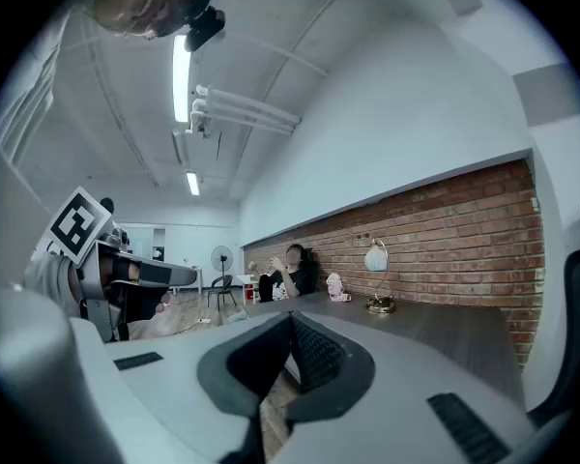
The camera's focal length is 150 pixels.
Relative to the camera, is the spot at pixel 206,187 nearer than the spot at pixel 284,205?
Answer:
Nope
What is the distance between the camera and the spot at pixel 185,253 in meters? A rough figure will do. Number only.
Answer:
3.8
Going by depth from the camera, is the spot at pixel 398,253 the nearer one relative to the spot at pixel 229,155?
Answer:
Yep
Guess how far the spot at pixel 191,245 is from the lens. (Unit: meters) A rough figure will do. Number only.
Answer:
3.9
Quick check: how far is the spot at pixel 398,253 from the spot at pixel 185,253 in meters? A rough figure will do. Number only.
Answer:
4.8
